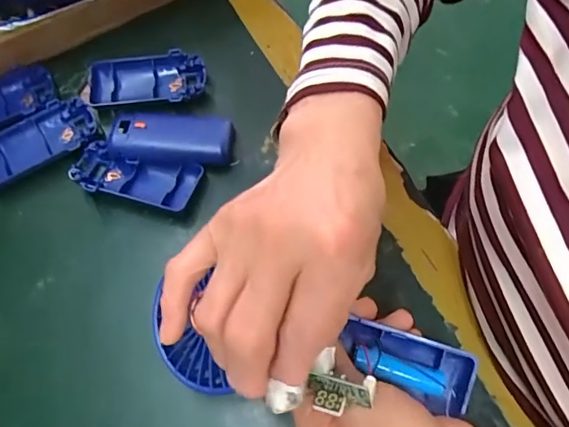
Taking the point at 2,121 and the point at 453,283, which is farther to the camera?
the point at 2,121

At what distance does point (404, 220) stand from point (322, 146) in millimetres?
140

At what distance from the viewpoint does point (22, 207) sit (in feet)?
1.170

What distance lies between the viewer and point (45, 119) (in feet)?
1.254

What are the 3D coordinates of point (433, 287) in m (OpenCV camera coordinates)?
(0.101, 0.050, 0.317)

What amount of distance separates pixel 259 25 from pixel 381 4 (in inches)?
7.30

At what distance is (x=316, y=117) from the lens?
0.773 ft

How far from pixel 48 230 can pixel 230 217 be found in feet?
0.702

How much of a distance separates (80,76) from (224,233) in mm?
289

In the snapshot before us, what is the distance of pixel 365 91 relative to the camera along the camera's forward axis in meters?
0.237

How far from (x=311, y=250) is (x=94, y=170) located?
0.253 m

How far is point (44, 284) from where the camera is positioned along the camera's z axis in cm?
32.6

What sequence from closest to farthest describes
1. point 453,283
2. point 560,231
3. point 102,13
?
point 560,231 < point 453,283 < point 102,13

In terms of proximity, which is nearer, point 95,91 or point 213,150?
point 213,150

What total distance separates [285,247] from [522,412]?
0.207 meters

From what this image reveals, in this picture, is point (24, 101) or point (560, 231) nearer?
point (560, 231)

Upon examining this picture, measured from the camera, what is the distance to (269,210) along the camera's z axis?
19.3 centimetres

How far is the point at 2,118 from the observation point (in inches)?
14.79

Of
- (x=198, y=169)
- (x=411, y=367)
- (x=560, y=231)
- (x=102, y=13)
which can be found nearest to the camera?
(x=560, y=231)

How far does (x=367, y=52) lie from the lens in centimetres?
24.8

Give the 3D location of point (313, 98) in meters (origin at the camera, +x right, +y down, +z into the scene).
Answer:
(0.015, -0.059, 0.244)

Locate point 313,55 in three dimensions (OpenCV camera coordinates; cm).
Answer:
(1.6, -8.6, 25.8)

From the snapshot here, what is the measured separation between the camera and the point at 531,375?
0.286m
